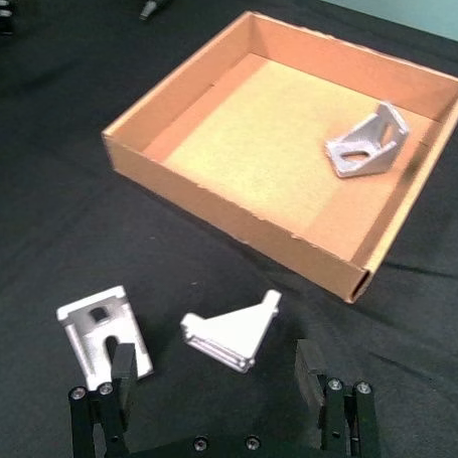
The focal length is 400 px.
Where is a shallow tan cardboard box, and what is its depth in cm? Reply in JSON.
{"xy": [217, 209], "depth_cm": 25.9}
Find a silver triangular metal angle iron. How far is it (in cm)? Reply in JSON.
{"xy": [233, 331], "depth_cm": 20.2}
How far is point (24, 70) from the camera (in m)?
0.398
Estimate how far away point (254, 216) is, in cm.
23.9
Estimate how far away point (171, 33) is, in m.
0.427
